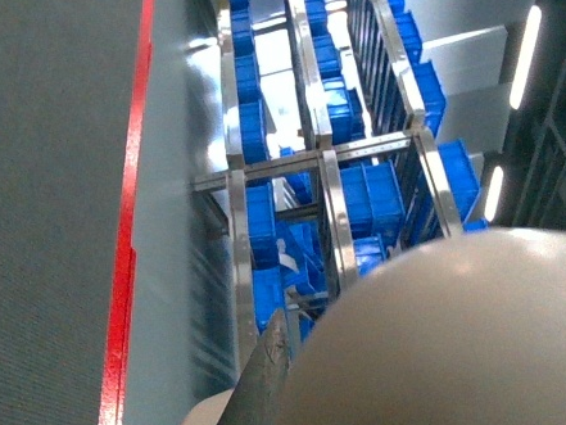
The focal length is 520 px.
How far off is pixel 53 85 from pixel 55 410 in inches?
8.29

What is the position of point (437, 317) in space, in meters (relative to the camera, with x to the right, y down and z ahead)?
(0.022, 0.015, 0.076)

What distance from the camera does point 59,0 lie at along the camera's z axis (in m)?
0.382

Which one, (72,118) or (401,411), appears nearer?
(401,411)

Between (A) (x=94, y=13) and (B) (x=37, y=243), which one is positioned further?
(A) (x=94, y=13)

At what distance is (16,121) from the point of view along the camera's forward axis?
299mm

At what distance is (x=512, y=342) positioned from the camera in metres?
0.070

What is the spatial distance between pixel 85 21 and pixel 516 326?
442 millimetres

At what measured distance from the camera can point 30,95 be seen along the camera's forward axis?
32.0 centimetres

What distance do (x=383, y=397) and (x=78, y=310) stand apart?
27.9 cm

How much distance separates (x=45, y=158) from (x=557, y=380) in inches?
12.42

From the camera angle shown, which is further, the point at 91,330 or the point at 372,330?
the point at 91,330

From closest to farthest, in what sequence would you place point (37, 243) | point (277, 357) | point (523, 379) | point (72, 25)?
point (523, 379) < point (277, 357) < point (37, 243) < point (72, 25)

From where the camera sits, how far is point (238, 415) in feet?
0.279

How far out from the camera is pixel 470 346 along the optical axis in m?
0.072

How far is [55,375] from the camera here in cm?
27.9

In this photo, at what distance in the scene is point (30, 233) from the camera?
28.6 cm

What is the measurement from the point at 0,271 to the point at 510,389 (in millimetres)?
258

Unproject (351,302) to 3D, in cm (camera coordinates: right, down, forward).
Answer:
(1.1, 1.5, 8.8)

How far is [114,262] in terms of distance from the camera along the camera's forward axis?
1.225 ft

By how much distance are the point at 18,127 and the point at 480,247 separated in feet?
0.963

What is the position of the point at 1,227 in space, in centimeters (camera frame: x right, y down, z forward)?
(-14.8, 0.8, 26.6)

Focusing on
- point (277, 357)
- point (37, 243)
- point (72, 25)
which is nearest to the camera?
point (277, 357)
